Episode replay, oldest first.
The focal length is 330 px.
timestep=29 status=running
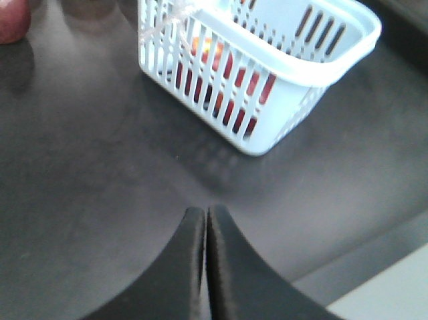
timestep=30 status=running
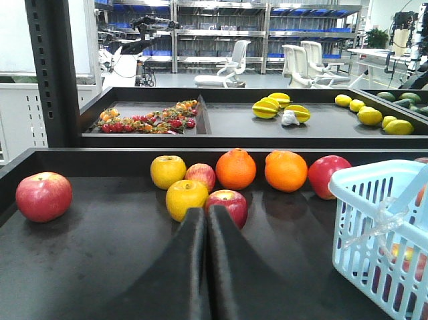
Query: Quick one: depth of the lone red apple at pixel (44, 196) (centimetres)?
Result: Approx. 59.0 cm
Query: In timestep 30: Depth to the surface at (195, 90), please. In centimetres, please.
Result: Approx. 157.4 cm
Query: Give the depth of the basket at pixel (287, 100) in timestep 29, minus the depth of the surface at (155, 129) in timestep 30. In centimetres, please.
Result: -77.8 cm
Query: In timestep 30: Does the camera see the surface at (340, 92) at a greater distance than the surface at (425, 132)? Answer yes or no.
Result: Yes
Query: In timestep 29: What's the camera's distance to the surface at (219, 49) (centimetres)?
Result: Approx. 34.2 cm
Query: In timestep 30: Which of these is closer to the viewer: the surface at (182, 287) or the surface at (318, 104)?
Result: The surface at (182, 287)
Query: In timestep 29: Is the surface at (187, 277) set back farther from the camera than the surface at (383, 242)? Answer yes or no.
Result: No
